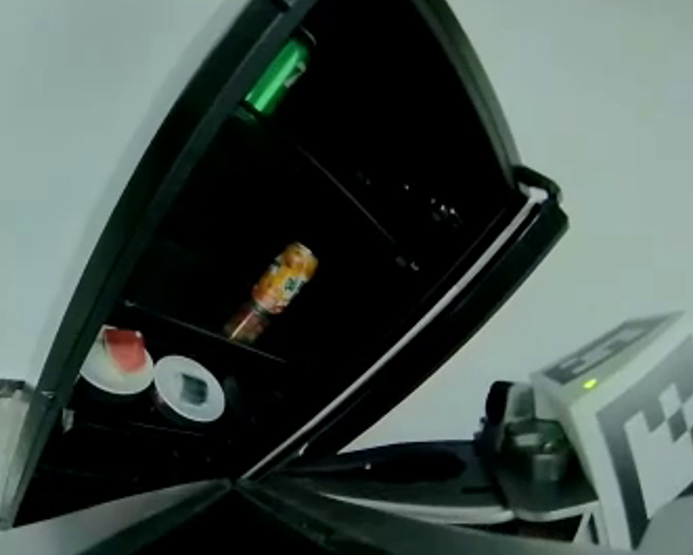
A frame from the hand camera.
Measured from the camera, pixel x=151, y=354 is 0.499 m away.
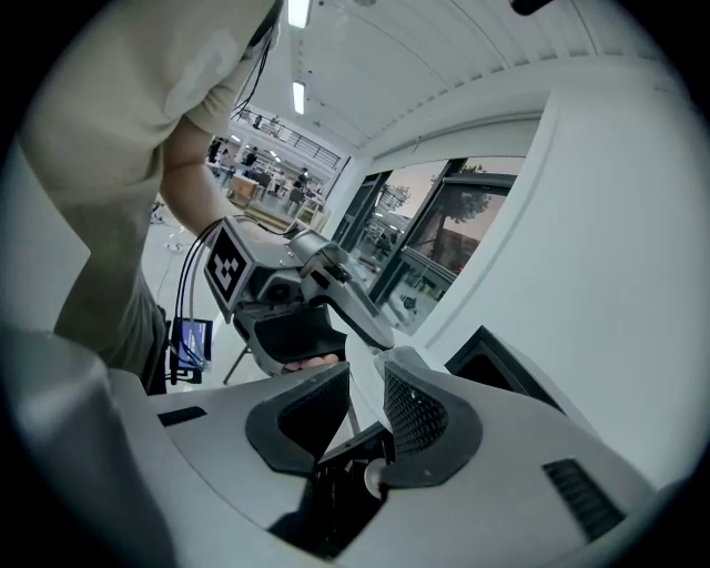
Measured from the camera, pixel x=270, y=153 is 3.504 m away.
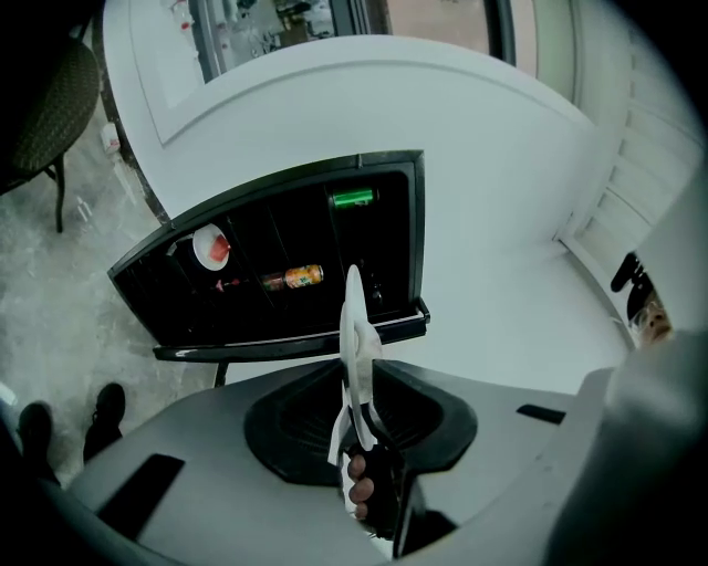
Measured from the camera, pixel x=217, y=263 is 0.431 m away.
